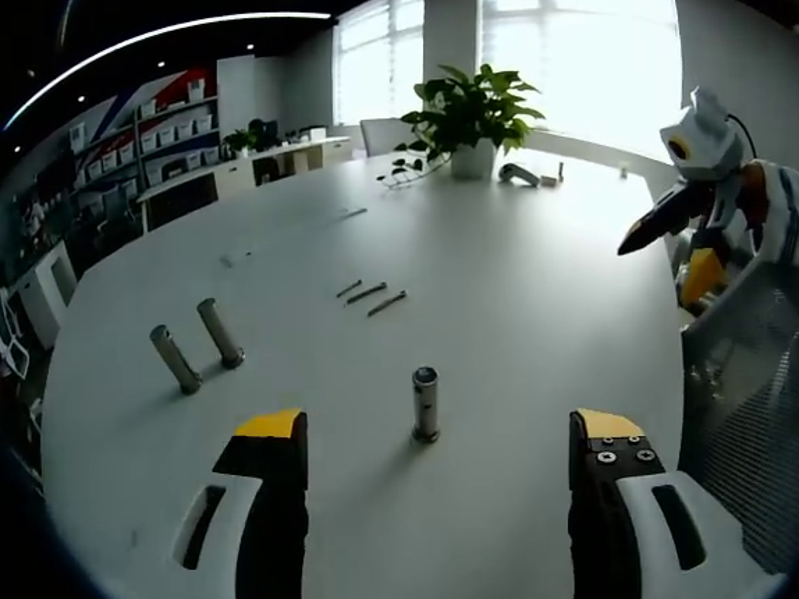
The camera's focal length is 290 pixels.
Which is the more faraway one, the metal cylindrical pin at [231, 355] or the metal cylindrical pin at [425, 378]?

The metal cylindrical pin at [231, 355].

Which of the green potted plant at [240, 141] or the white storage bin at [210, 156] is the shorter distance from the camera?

The green potted plant.

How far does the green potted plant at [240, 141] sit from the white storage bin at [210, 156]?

204 centimeters.

